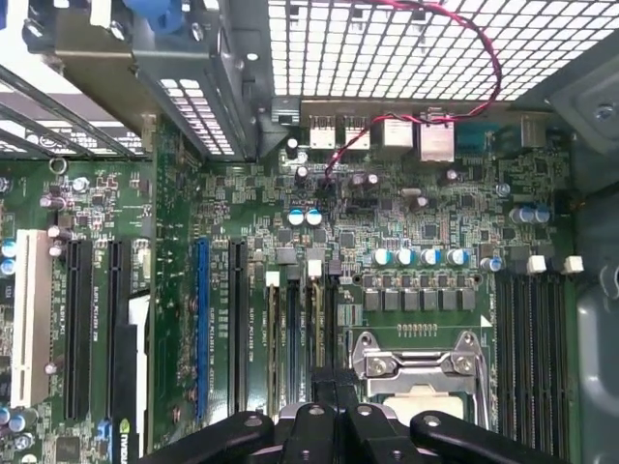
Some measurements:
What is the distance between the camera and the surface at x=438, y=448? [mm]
Depth: 100 millimeters.

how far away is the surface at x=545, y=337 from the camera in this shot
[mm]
Roughly 206 millimeters.

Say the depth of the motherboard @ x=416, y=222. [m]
About 0.210 meters from the camera.

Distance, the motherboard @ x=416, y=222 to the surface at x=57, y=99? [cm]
Around 17.0 centimeters, point to point.

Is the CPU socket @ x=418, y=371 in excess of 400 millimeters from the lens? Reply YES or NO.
NO

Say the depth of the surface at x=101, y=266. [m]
It's 0.200 meters away.

